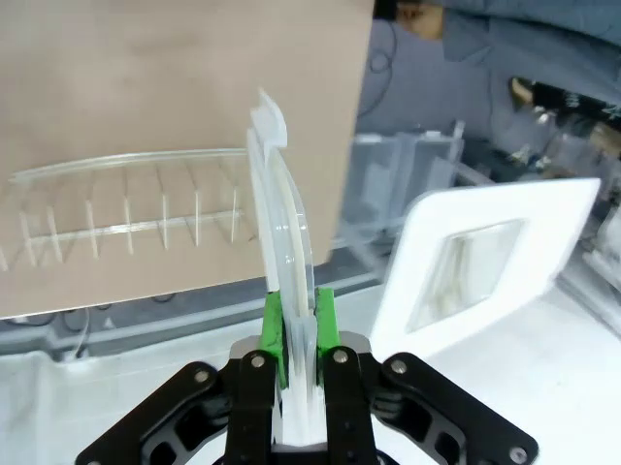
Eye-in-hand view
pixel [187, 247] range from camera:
46.2 centimeters.
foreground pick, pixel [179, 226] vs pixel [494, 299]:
Pixel [179, 226].
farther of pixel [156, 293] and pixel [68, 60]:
Pixel [156, 293].
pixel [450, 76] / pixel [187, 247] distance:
164.2 centimeters.
